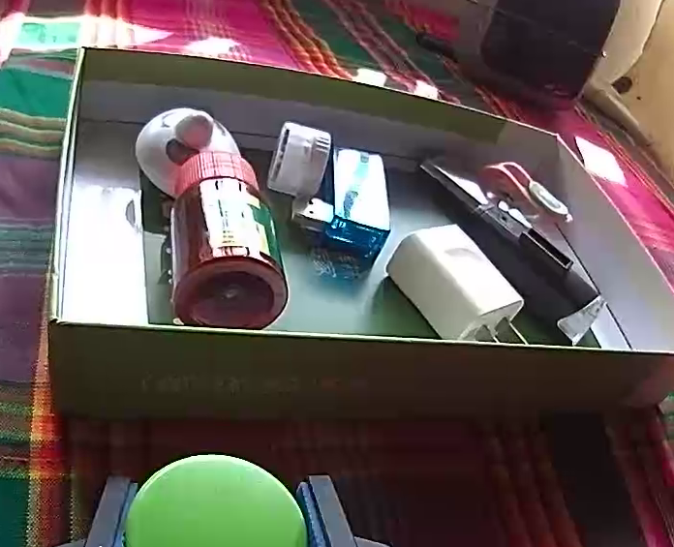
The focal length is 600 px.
How far would I have to move to get from the spot at (47, 533) to the spot at (400, 376) in a straight line?
Options: 195 mm | 96 mm
96 mm
How far would I have to move to get from the spot at (44, 356) to the spot at (11, 30) in a straight line?
Options: 233 mm | 416 mm
233 mm
How far would I have to move to get from the spot at (319, 258) to the spot at (404, 112) in a straight line?
Options: 99 mm | 260 mm | 161 mm | 61 mm
99 mm
How far from the camera would you say the spot at (11, 30) is?
Options: 280 mm | 184 mm
280 mm
Is the spot at (505, 362) nearer the camera than the spot at (47, 533) is?
Options: No | Yes
No
Which is farther out, the spot at (404, 112) or the spot at (44, 356)?
Options: the spot at (44, 356) | the spot at (404, 112)
the spot at (404, 112)
